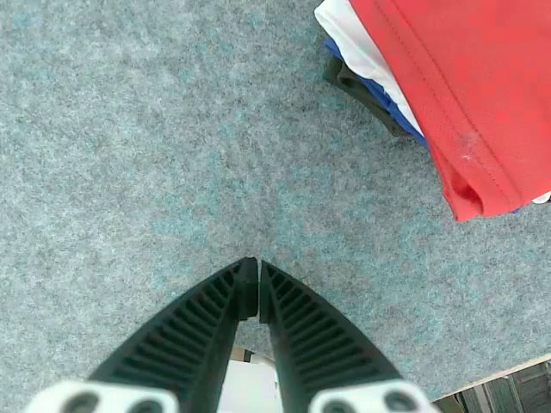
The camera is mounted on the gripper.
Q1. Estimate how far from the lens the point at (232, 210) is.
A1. 23.9 cm

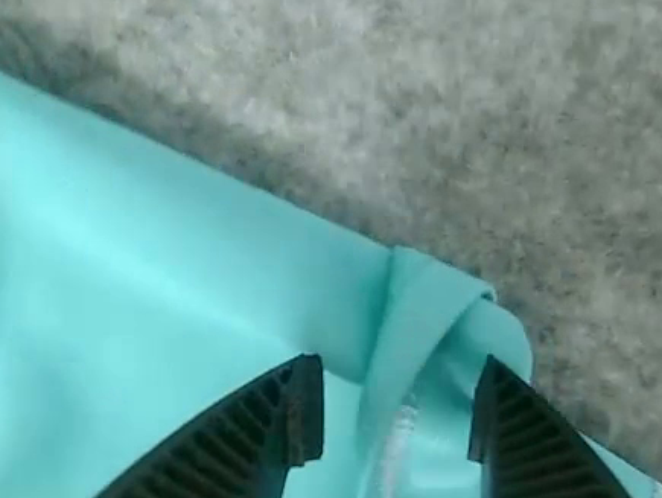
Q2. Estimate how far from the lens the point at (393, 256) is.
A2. 13.4 cm

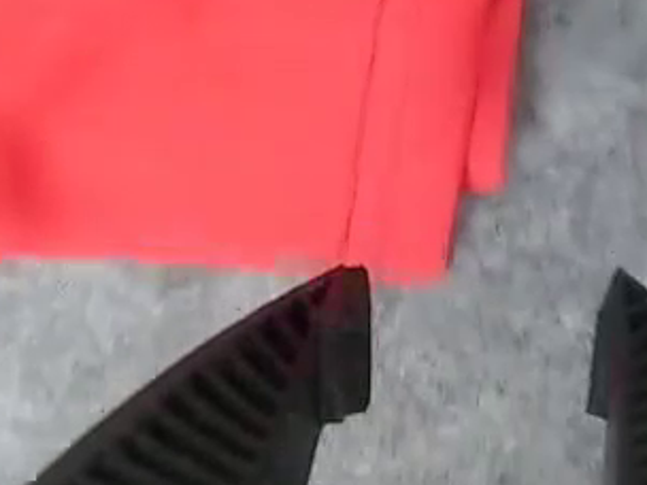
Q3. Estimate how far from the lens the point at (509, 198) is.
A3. 17.8 cm

